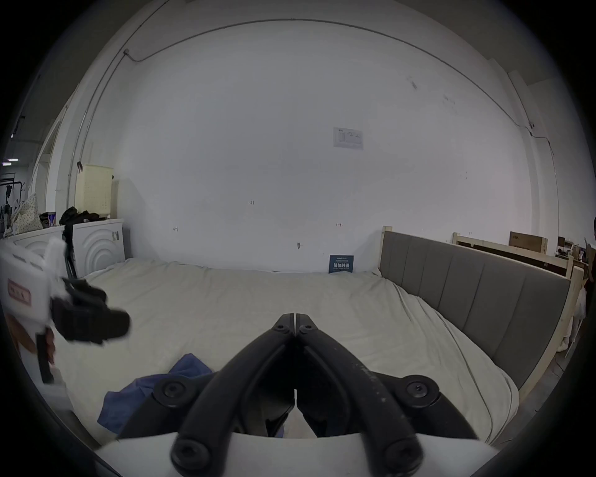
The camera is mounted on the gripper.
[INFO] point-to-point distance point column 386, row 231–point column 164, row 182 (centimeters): 172.1
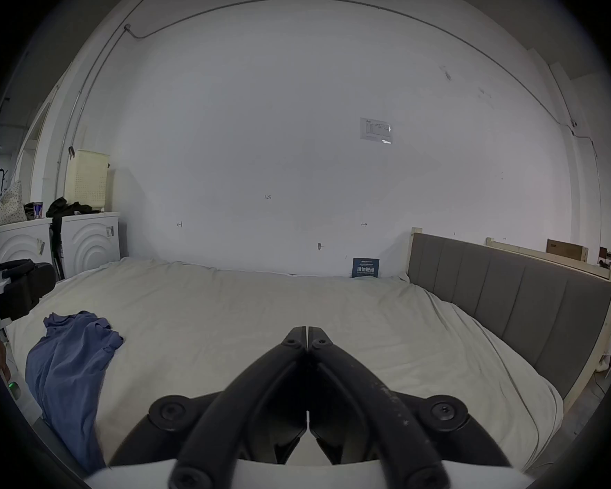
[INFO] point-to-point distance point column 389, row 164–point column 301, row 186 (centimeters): 59.0
